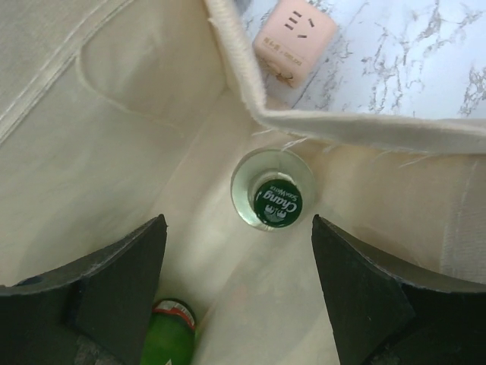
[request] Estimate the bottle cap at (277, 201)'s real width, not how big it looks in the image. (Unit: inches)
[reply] Around 1.0 in across.
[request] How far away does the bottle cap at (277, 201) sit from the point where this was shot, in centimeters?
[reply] Its depth is about 16.2 cm.
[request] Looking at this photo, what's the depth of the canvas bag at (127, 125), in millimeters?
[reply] Somewhere near 148 mm.
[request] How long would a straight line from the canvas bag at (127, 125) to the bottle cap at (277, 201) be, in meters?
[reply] Estimated: 0.087 m.
